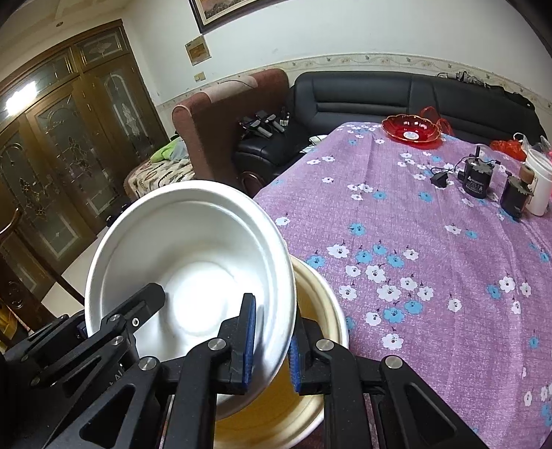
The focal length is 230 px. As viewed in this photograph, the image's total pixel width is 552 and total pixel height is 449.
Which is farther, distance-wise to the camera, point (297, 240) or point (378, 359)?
point (297, 240)

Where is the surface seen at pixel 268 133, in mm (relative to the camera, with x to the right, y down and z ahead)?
(-44, -551, 1298)

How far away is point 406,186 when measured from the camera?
352 mm

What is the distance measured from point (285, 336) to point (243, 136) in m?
1.37

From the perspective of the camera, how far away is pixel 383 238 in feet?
0.92

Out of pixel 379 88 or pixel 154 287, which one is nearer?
pixel 154 287

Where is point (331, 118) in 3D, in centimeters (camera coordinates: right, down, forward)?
(36.5, -69.1, 134.2)

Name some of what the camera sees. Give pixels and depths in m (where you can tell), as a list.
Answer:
- cream bowl [316,303]: 0.123 m
- white cup [541,185]

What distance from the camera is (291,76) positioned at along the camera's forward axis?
1.57 meters

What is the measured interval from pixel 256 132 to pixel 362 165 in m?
1.01

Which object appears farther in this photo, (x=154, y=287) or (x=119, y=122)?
(x=119, y=122)

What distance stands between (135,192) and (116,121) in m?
1.15

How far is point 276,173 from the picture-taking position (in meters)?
1.27

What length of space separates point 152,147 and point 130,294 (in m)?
3.30

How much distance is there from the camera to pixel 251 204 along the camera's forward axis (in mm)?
113

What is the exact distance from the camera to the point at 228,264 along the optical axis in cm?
14.4

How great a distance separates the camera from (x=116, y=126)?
2.21 meters

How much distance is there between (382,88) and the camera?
43.29 inches
